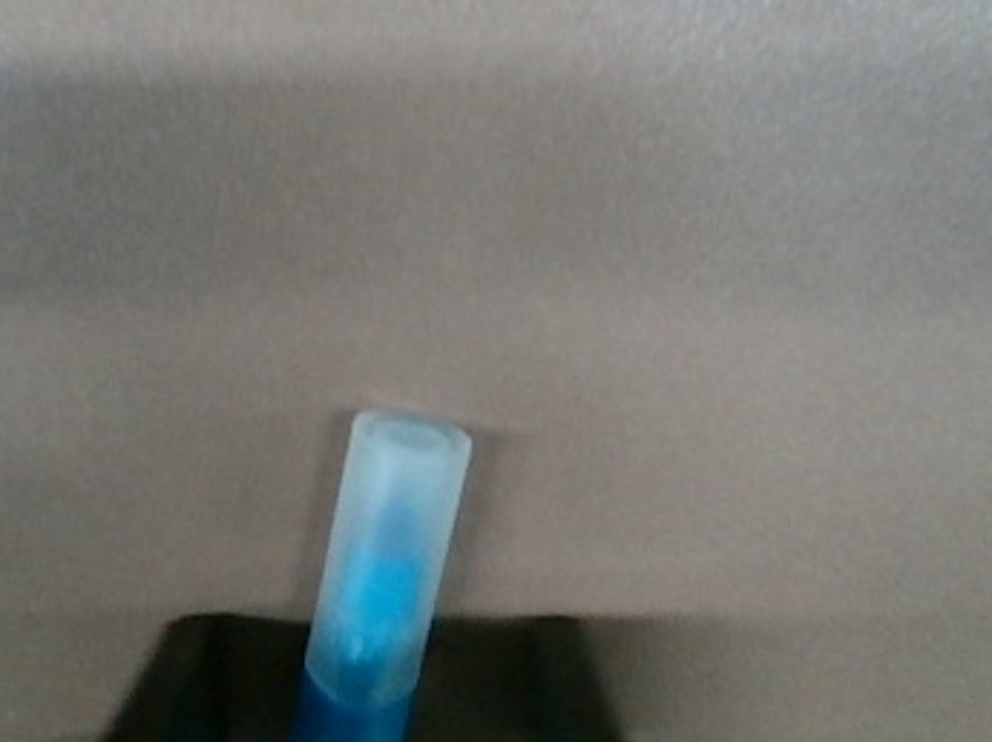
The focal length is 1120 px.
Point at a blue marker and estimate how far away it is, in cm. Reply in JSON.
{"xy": [406, 461], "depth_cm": 14.0}
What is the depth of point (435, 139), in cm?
13.7
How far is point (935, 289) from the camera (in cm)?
14.0
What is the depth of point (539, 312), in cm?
14.1
